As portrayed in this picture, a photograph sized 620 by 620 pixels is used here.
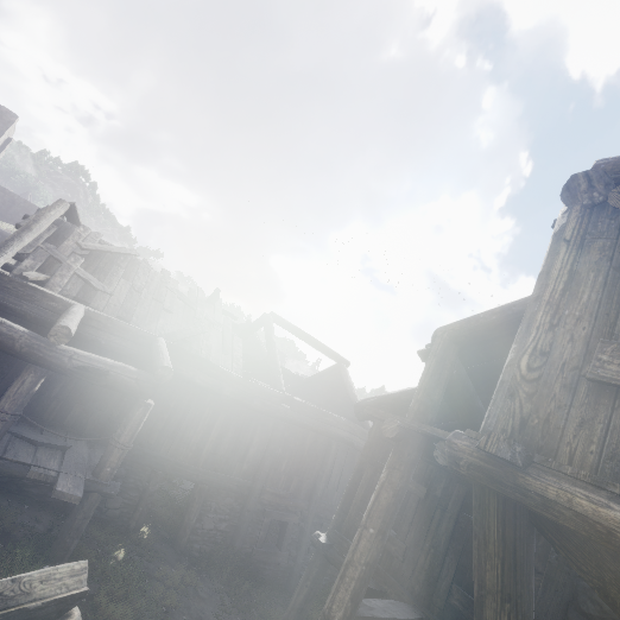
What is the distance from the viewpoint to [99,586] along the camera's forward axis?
835 cm

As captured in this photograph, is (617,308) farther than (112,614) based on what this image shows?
No

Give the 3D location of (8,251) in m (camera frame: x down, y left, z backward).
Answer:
(-1.60, 8.09, -10.22)

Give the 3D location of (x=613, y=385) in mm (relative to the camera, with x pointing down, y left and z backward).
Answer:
(517, -2098, -2637)

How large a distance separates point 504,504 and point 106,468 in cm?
831

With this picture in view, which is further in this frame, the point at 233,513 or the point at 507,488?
the point at 233,513

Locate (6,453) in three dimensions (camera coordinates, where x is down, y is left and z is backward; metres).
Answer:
(2.79, 5.95, -7.66)

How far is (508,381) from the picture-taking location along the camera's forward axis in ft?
10.1

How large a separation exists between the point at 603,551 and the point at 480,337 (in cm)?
373

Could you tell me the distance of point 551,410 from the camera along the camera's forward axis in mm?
2847

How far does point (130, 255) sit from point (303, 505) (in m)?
11.0

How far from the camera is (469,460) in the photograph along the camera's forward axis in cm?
294

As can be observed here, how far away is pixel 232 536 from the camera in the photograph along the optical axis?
12157mm

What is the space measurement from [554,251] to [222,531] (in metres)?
12.2

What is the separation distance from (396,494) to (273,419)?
25.6ft

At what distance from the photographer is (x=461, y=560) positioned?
22.8 feet

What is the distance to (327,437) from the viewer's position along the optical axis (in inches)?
555

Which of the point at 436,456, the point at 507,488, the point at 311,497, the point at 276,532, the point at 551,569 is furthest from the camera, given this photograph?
the point at 276,532

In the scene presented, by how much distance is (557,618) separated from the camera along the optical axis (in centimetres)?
384

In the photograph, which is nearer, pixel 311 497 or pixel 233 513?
pixel 233 513

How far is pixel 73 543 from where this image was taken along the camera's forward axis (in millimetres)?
8133

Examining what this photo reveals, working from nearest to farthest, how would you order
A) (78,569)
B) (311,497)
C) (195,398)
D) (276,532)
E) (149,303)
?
(78,569) → (195,398) → (149,303) → (311,497) → (276,532)

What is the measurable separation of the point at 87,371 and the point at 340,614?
6.60 metres
